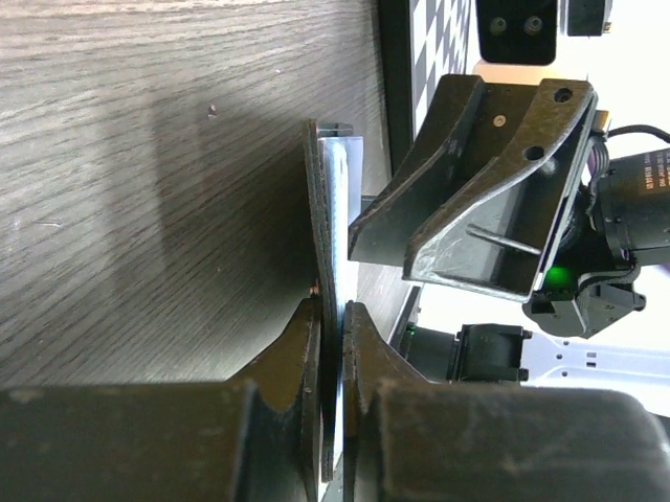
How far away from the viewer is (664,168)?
9.61 inches

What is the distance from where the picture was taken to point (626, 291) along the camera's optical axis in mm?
312

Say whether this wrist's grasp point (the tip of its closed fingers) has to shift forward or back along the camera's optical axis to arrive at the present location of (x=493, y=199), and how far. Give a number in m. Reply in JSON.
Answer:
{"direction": "forward", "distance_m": 0.036}

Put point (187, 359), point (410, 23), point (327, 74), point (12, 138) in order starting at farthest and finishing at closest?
point (410, 23)
point (327, 74)
point (187, 359)
point (12, 138)

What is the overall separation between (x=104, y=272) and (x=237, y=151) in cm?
6.4

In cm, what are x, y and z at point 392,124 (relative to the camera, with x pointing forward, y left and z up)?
(33.5, -4.2, 9.3)

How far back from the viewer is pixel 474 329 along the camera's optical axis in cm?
52.3

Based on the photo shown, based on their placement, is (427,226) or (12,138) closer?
(12,138)

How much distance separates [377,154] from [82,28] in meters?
0.246

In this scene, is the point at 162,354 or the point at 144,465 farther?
the point at 162,354

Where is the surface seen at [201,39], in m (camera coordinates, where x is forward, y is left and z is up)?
(0.127, 0.038, 0.060)

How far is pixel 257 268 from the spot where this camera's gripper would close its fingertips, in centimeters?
4.4

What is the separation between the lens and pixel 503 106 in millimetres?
222

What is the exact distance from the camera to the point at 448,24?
1.305 ft

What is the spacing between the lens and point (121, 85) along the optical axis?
0.104m

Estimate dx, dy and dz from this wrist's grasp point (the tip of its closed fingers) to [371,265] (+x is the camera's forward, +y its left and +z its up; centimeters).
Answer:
(21.6, -3.2, 0.7)

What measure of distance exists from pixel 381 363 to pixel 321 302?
4.3 cm

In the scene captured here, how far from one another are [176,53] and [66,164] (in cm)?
4.4

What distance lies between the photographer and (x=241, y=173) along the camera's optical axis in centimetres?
15.8

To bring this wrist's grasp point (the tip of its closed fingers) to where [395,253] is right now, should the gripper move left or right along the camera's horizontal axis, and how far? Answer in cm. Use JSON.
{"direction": "right", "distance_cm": 2.9}

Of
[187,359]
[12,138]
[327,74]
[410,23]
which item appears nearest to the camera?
[12,138]

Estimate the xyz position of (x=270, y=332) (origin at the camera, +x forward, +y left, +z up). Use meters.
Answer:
(0.204, 0.029, -0.037)

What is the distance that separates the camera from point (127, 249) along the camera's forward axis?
4.48 inches

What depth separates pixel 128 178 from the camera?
0.361 ft

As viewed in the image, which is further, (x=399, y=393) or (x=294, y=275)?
(x=294, y=275)

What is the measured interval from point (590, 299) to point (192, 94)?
0.952 ft
